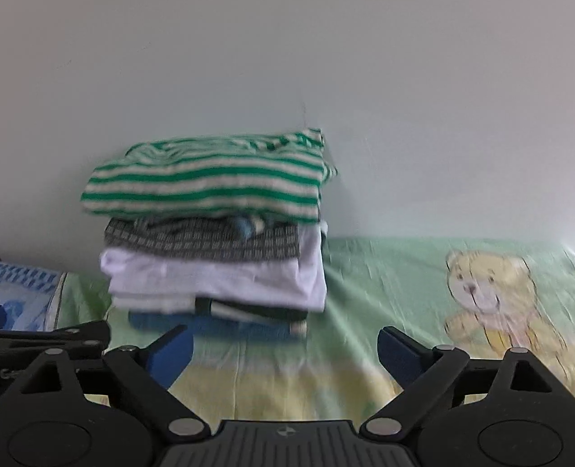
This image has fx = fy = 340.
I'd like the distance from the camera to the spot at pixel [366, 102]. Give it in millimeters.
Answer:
About 419 mm
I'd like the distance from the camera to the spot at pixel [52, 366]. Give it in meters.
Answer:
About 0.074 m
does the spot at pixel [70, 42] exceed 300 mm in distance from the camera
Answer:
Yes
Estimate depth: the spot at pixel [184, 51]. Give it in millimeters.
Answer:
About 387 mm
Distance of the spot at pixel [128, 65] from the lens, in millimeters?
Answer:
About 396 mm
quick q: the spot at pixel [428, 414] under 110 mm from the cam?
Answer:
Yes
